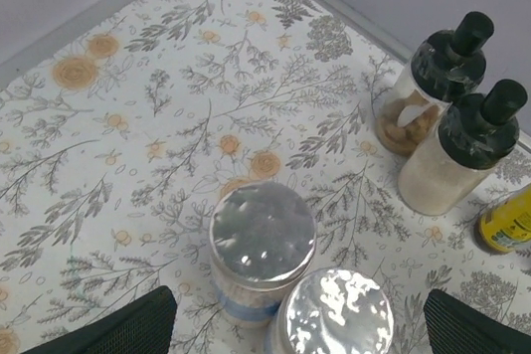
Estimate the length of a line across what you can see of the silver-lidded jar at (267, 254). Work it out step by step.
True span ≈ 5.2 cm
Edge pixels: (212, 254), (314, 254)
Span in pixels = 314 - 212 = 102 px
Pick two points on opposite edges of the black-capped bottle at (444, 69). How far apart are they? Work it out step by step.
True span ≈ 14.3 cm
Edge pixels: (378, 138), (491, 22)
Span in pixels = √((491 - 378)² + (138 - 22)²) = 162 px
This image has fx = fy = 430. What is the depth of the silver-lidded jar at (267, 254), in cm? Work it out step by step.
Depth = focal length · true span / span in pixels = 430 · 5.2 / 102 = 21.9 cm
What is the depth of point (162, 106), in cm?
40.7
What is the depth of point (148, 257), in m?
0.355
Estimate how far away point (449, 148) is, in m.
0.331
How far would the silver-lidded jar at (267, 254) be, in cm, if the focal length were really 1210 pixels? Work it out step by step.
Depth = focal length · true span / span in pixels = 1210 · 5.2 / 102 = 61.7 cm
